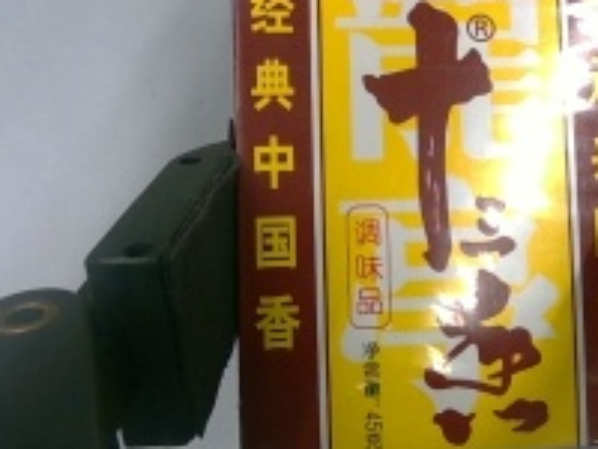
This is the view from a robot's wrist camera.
Tell me: pixel <210, 447> or pixel <219, 28>, which is nearer the camera? Tell me briefly.
Pixel <210, 447> is closest.
distance camera the seasoning box at <444, 160>
Tell me briefly.
The depth is 8.1 cm.
As seen in the photo, which lies farther from the camera: pixel <539, 441> or pixel <25, 34>? Tell me briefly.
The farther one is pixel <25, 34>.
